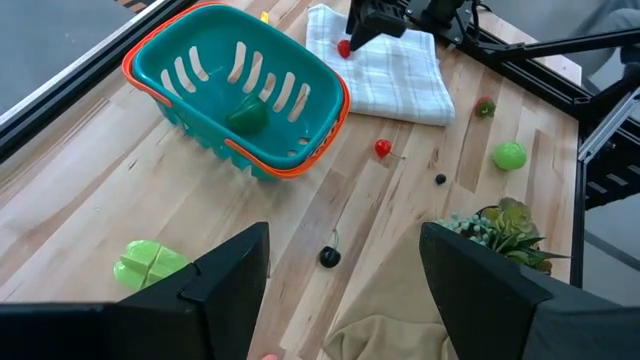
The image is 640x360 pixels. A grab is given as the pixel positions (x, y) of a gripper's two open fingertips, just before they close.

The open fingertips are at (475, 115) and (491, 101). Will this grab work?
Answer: Yes

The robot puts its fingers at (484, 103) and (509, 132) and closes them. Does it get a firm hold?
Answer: No

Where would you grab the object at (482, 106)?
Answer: [[471, 94], [497, 122]]

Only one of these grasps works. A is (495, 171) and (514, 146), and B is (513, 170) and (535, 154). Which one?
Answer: A

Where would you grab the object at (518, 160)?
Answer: [[492, 142], [520, 175]]

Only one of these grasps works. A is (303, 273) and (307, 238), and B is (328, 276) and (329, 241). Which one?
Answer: B

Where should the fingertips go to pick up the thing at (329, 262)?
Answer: [[307, 251], [349, 263]]

